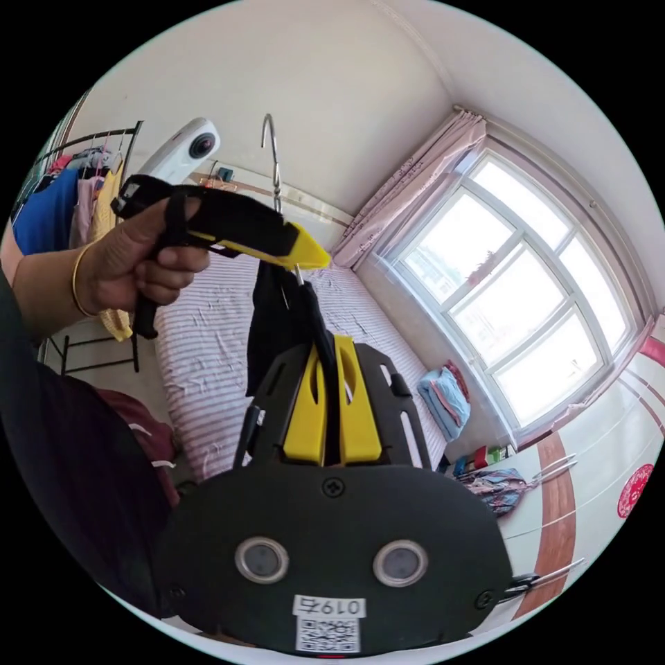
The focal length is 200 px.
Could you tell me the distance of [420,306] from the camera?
7.556 feet

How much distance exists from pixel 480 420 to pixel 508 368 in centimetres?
75.7

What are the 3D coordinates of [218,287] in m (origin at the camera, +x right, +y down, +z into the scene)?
(-0.886, -0.397, 1.311)

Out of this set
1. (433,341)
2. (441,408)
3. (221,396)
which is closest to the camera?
(221,396)

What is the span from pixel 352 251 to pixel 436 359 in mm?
1822

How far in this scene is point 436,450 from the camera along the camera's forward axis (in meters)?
1.495

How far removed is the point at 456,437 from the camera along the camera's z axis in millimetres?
1604

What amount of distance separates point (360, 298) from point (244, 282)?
1464 millimetres

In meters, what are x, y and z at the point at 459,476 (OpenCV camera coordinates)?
(1.464, 1.607, 1.658)

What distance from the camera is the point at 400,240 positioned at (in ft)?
8.232

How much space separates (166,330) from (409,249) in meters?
2.952

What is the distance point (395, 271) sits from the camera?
8.258 ft

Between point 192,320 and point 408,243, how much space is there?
2734mm

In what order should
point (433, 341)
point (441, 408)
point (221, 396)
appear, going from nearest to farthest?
point (221, 396)
point (441, 408)
point (433, 341)

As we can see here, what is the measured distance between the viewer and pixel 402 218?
225.6 cm

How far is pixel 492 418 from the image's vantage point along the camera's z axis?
1.803 metres

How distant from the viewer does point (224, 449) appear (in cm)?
75.2

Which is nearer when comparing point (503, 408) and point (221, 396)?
point (221, 396)

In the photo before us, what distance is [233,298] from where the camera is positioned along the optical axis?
4.373 ft

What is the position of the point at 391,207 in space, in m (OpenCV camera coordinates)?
(0.724, -1.677, 2.107)

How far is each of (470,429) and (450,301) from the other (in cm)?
169.1

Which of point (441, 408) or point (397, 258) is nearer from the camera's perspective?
point (441, 408)

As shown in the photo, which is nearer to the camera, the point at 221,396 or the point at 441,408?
the point at 221,396
